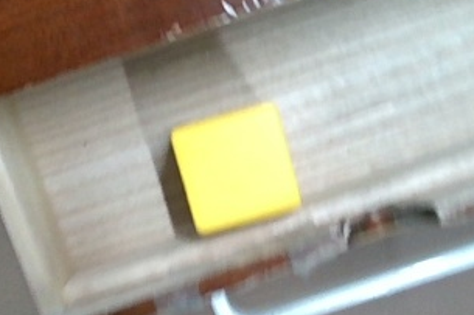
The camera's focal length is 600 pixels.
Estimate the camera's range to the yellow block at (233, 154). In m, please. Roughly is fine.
0.27

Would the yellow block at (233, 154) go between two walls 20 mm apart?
No.

